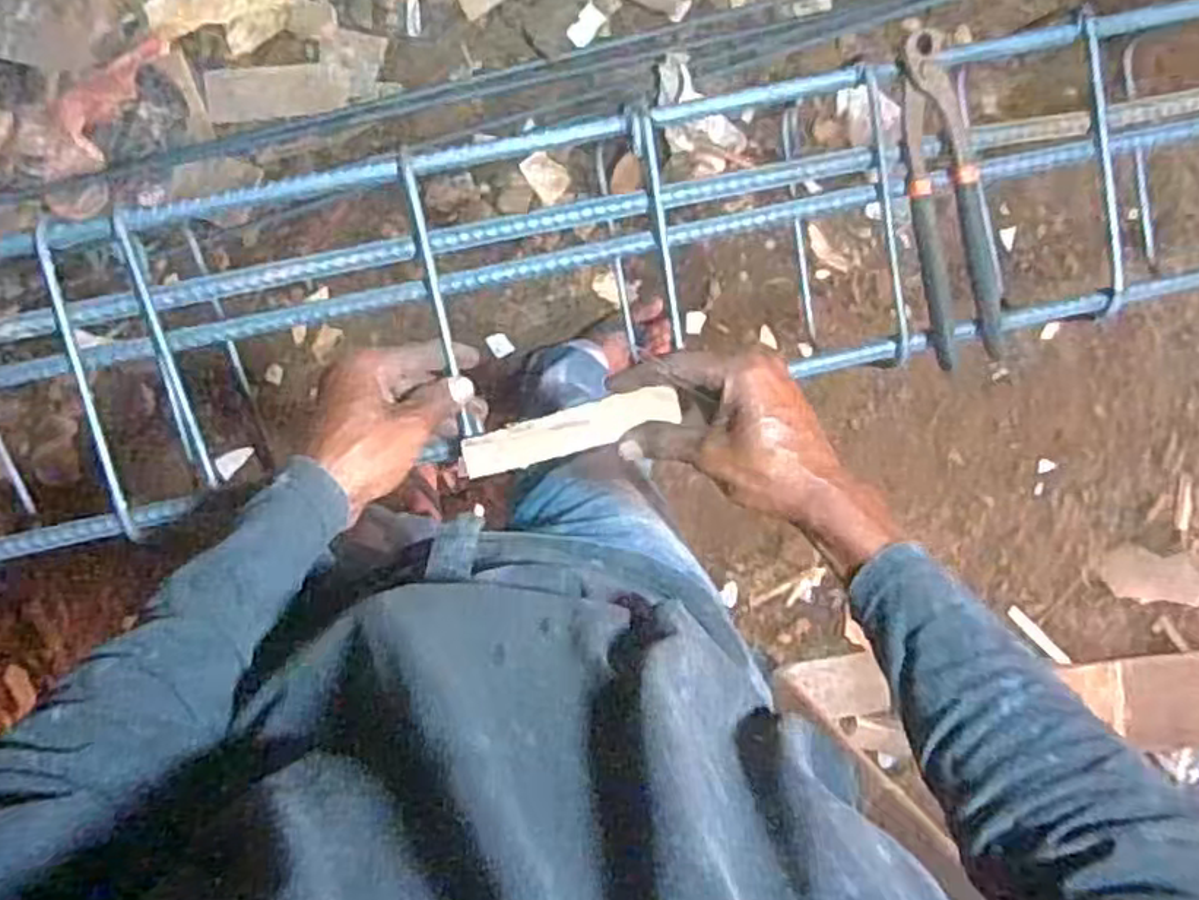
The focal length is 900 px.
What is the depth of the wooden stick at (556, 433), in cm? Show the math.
Endpoints: (458, 468), (678, 399)
True size: about 15.0 cm
Size in the image = sqrt((678 - 458)^2 + (468 - 399)^2) = 231 px
Depth = focal length * true size / size in the image = 900 * 15.0 / 231 = 58.4 cm
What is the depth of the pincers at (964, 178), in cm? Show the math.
Endpoints: (929, 34), (983, 348)
True size: about 21.3 cm
Size in the image = sqrt((983 - 929)^2 + (348 - 34)^2) = 319 px
Depth = focal length * true size / size in the image = 900 * 21.3 / 319 = 60.1 cm
